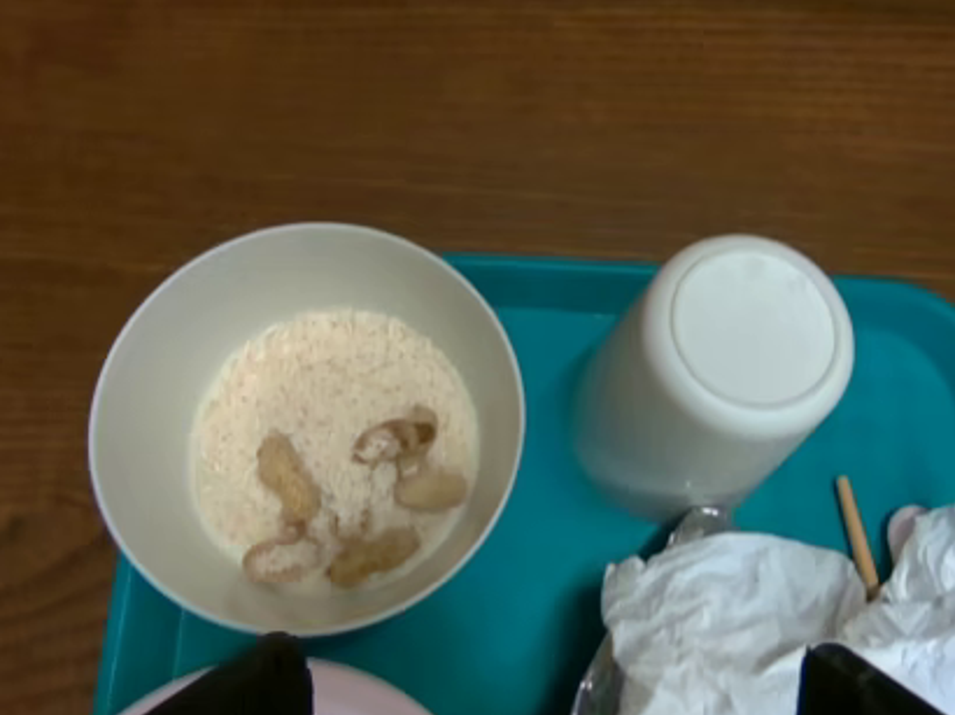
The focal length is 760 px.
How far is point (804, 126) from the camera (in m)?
0.323
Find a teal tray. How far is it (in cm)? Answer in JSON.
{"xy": [485, 650], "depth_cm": 24.4}
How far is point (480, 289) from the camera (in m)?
0.275
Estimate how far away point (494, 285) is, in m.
0.273
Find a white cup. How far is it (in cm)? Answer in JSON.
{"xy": [718, 373], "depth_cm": 19.0}
